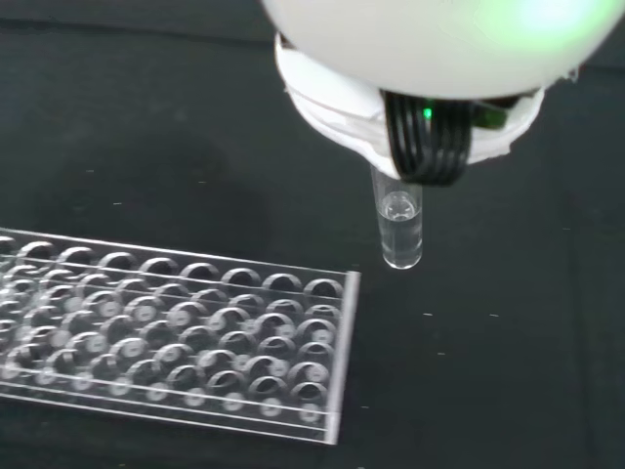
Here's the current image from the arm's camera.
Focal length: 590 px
What is the direct line distance between the point at <30, 120> and the point at <36, 93>, in cm? -> 2.9
Measure the point at <325, 299> to the point at <92, 344>, straight line. [cm] -> 15.4
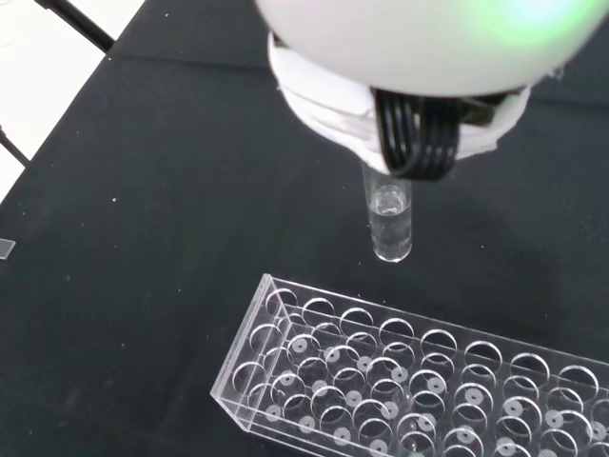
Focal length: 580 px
What is the direct line distance between the point at <111, 170> and the point at <76, 153>, in cm? -> 4.7
Measure the point at <416, 314> to the point at <530, 100>, straight line. [cm] -> 24.5
